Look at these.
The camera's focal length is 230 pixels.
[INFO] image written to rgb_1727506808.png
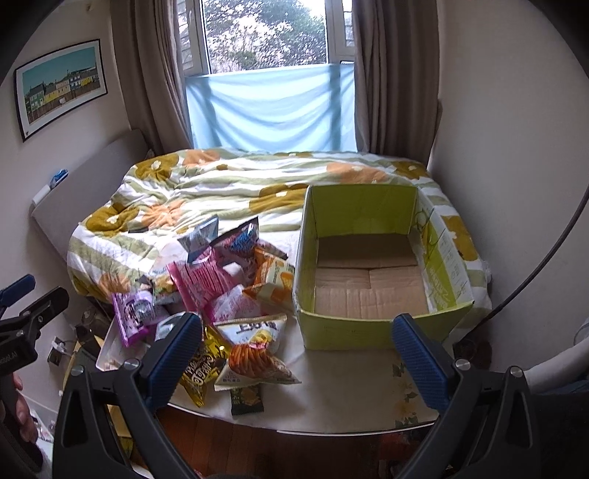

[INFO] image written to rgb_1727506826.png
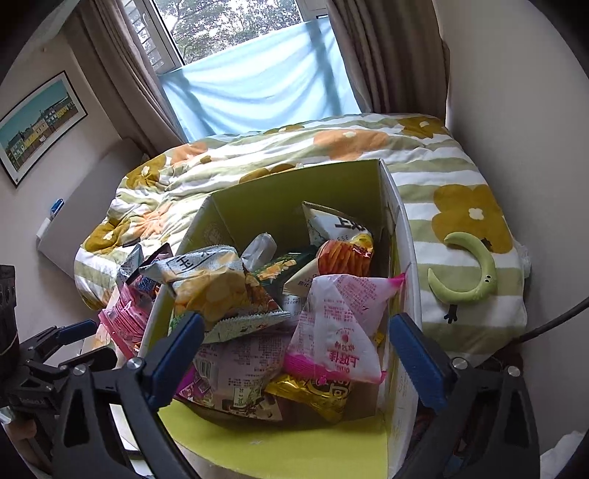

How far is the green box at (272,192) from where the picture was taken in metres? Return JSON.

{"value_m": 0.303}

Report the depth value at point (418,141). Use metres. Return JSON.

{"value_m": 0.711}

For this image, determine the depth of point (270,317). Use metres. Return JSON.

{"value_m": 0.191}

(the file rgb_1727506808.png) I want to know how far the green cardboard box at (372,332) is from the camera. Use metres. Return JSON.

{"value_m": 0.268}

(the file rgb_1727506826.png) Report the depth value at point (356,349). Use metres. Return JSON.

{"value_m": 0.143}

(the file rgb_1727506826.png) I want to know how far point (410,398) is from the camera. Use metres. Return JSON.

{"value_m": 0.101}

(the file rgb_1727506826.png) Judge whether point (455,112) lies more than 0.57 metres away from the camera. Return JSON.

{"value": true}

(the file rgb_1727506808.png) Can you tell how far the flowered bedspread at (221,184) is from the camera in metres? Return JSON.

{"value_m": 1.092}

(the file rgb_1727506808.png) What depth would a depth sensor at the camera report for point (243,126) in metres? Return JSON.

{"value_m": 1.492}

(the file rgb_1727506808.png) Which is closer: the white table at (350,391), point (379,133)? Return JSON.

{"value": "white table at (350,391)"}

